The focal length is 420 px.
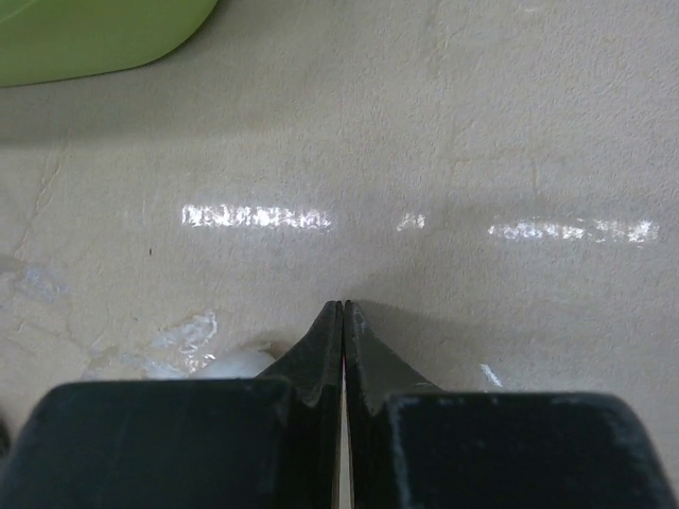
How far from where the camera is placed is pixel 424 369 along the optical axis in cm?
14.7

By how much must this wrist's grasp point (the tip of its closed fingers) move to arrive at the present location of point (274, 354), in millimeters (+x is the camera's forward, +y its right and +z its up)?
(10, -27, -18)

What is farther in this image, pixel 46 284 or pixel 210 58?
pixel 46 284

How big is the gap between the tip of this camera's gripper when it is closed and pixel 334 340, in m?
0.045

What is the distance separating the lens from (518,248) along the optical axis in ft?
0.456

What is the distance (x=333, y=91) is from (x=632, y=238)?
0.112 meters

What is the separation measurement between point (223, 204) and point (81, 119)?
0.250 feet

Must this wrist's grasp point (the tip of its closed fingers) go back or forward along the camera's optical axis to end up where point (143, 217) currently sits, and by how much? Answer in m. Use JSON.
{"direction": "forward", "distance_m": 0.021}

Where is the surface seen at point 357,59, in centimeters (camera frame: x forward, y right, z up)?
(14.8, 0.3, 7.2)

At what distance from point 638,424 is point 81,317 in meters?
0.202

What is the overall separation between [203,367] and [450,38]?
15.3cm

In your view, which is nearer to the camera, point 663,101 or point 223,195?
point 663,101

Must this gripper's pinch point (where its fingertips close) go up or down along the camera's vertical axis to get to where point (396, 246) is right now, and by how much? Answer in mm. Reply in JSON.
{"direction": "up", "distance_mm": 23}

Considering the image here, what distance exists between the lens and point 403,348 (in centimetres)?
14.9

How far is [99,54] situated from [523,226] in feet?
0.504

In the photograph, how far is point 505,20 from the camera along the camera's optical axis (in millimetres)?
137

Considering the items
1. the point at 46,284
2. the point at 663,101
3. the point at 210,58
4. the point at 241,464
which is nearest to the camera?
the point at 241,464

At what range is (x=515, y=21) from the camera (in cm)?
13.6

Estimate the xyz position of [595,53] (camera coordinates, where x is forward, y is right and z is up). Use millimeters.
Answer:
(132, 79, 66)

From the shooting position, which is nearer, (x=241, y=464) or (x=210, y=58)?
(x=241, y=464)

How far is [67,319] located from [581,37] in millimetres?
226

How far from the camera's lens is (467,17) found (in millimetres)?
140

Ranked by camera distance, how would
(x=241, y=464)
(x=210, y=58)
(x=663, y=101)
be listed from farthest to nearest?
(x=210, y=58) > (x=663, y=101) > (x=241, y=464)

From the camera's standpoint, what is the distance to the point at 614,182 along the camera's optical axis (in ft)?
0.432

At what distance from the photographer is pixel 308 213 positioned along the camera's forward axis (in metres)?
0.155

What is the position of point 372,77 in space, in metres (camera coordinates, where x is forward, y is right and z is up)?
(0.147, 0.009, 0.065)

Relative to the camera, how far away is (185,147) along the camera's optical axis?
0.165 m
